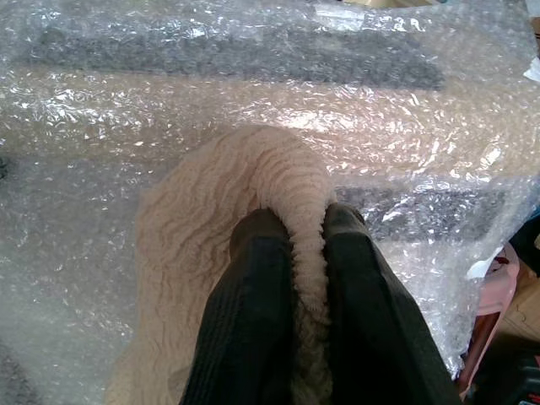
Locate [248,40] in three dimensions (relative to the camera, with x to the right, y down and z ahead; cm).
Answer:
(-1.4, -10.3, 22.6)

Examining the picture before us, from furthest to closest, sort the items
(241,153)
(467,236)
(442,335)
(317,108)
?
(442,335), (467,236), (317,108), (241,153)

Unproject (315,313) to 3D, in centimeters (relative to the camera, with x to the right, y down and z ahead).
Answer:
(0.8, 2.1, 6.1)

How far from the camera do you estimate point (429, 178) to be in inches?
9.80

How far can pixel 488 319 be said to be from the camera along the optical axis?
0.79 metres

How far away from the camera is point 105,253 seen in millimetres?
259

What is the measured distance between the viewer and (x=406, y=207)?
25.9 centimetres

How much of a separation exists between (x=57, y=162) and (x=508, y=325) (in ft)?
3.45

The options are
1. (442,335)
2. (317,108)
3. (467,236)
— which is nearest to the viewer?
(317,108)

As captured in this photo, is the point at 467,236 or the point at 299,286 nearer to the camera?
the point at 299,286

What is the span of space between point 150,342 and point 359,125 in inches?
7.08

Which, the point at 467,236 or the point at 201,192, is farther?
the point at 467,236

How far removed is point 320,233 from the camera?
7.2 cm

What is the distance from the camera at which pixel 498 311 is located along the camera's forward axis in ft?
2.49

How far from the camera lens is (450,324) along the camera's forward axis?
322mm

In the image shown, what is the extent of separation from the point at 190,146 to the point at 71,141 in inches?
3.09

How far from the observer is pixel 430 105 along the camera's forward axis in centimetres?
22.9

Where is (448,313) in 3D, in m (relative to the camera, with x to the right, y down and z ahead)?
(0.166, 0.108, 0.317)

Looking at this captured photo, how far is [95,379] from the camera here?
1.018ft

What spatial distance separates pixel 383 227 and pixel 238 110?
0.468 feet

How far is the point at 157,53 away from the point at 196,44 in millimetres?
25

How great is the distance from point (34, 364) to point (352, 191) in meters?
0.32

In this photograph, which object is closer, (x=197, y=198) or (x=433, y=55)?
(x=197, y=198)
